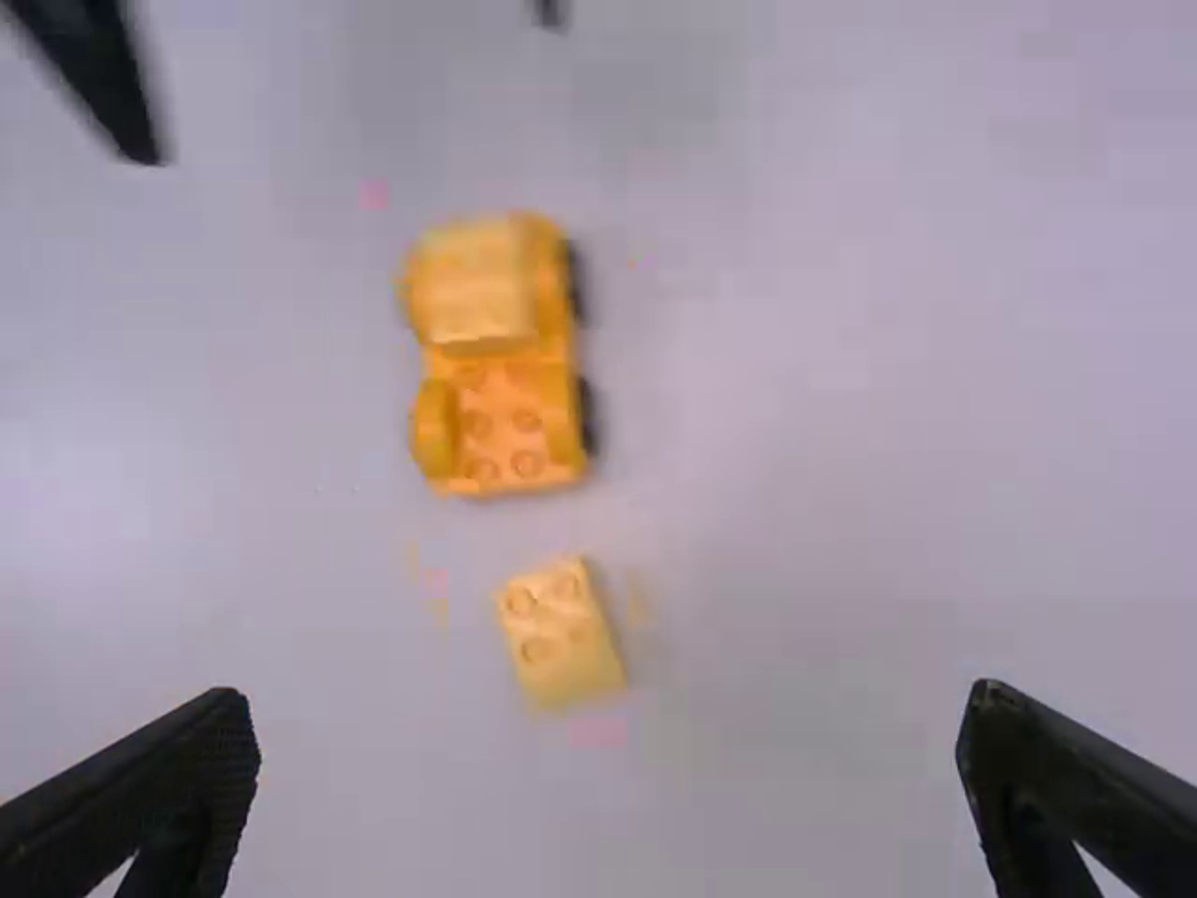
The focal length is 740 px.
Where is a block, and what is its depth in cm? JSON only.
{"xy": [567, 663], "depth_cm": 23.9}
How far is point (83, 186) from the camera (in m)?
0.305
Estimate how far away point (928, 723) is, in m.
0.239
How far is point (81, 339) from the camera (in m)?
0.298
